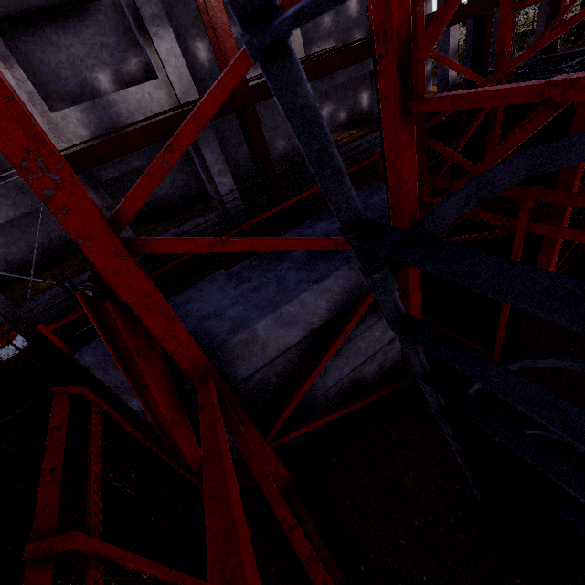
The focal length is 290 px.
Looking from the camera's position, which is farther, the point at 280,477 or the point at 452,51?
the point at 452,51

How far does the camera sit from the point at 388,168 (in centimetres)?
259

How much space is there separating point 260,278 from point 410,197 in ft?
5.58

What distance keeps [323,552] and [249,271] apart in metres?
2.93

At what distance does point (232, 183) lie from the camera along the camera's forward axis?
10.3 meters

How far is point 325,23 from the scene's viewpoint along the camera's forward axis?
44.9 ft

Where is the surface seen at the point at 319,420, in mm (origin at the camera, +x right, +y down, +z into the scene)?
(319, 1510, 3465)

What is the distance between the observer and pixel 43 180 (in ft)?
4.42

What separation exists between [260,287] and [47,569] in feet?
7.79

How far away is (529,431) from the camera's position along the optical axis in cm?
181

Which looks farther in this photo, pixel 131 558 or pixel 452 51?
pixel 452 51

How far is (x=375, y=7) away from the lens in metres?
1.96

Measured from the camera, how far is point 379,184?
4352mm

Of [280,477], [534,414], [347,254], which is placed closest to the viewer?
[534,414]

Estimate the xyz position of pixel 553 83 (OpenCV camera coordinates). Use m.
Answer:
(1.31, -1.05, 1.47)

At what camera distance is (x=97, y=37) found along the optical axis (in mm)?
10070

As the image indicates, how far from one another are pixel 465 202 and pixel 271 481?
2088 mm

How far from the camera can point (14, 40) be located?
30.1ft

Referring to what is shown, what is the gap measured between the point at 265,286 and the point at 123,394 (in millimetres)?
2117

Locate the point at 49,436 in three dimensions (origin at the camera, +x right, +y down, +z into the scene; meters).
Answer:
(-1.77, 1.05, 2.13)

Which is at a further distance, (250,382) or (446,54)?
(446,54)

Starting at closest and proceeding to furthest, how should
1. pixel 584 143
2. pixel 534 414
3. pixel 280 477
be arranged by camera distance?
pixel 534 414, pixel 584 143, pixel 280 477

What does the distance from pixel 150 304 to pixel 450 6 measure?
2.47 metres
